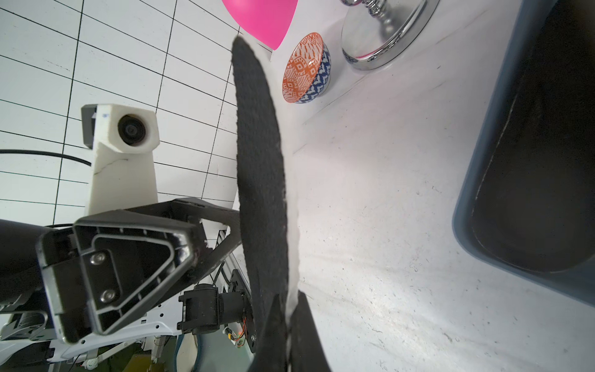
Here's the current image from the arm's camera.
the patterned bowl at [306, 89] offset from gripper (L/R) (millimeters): right 27
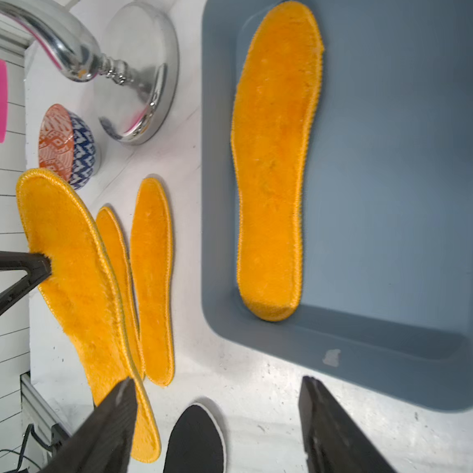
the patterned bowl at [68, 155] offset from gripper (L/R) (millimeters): left 199
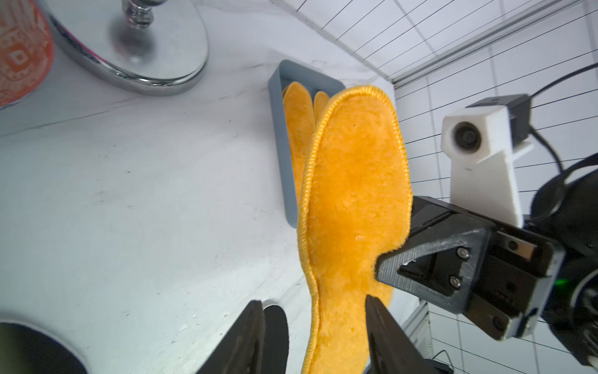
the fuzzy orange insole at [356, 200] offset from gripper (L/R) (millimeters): right 27
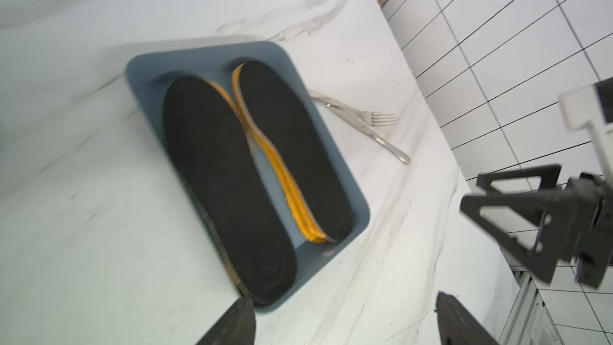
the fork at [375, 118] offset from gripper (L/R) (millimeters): right 74
